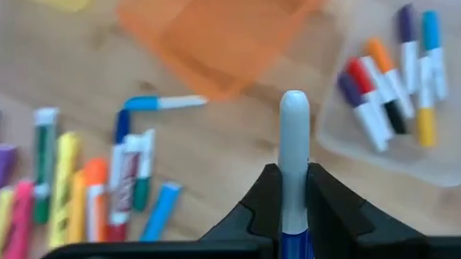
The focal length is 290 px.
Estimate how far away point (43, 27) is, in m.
0.327
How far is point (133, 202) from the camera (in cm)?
31.2
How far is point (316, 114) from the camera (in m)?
0.302
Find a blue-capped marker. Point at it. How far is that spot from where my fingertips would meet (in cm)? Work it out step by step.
Where the fingertips would meet: pixel (299, 181), depth ≈ 10.9 cm
Blue-capped marker: pixel (430, 22), depth ≈ 28.3 cm
Ahead = object depth − fingertip depth = 28.3 − 10.9 = 17.4 cm
Right of the fingertips ≈ 14.5 cm
Down from the fingertips ≈ -12.4 cm
Total distance = √(ahead² + right² + down²) = √(17.4² + 14.5² + (-12.4)²) = 25.8 cm
